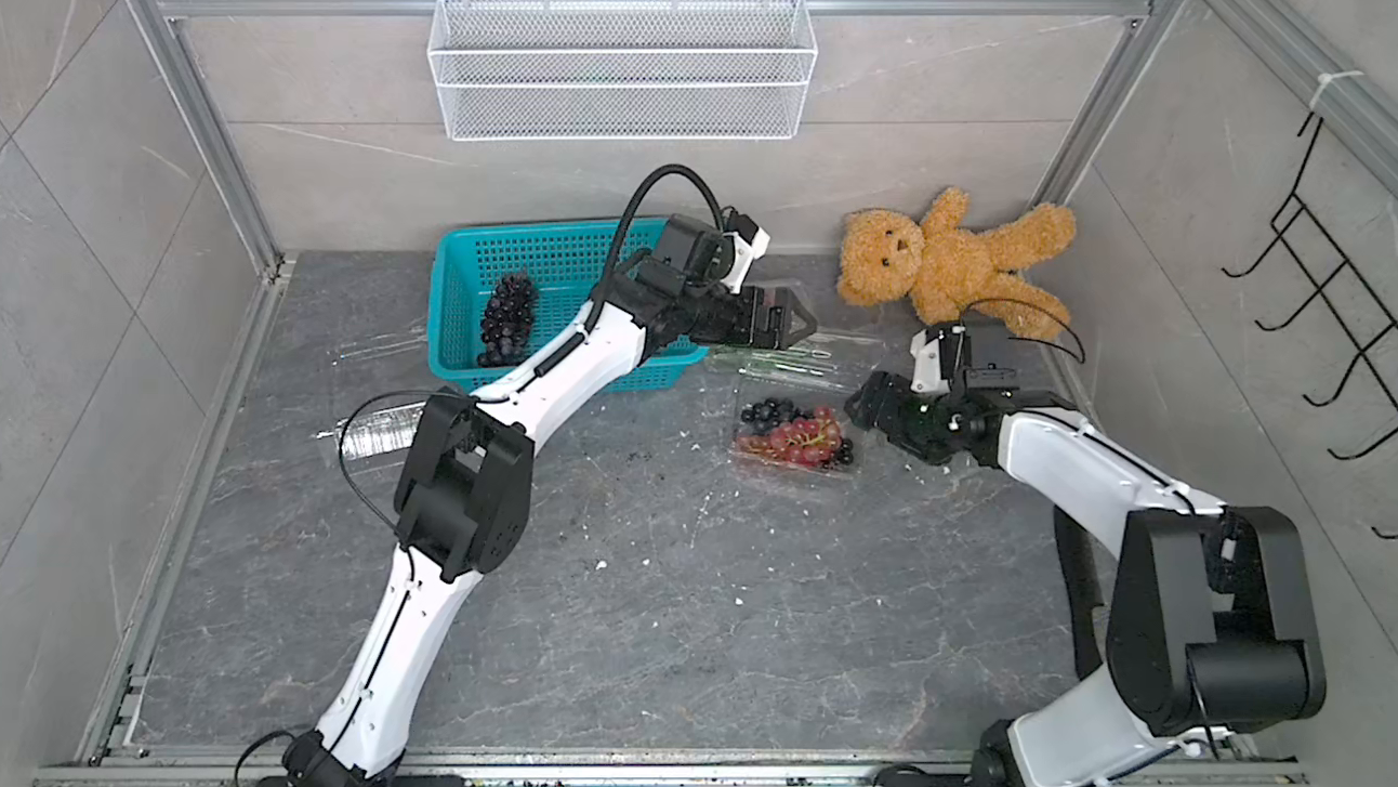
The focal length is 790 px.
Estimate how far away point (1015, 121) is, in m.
1.090
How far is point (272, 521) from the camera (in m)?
0.955
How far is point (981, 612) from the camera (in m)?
0.888
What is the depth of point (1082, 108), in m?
1.068
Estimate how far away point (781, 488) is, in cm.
98.2
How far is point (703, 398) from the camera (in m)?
1.064
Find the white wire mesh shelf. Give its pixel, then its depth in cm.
(501, 78), 90.0 cm
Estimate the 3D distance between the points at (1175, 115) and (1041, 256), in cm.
23.0
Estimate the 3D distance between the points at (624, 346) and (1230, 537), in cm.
45.2
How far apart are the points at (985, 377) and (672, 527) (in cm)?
39.7
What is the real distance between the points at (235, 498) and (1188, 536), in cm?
95.8
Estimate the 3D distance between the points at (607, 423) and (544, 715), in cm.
36.0
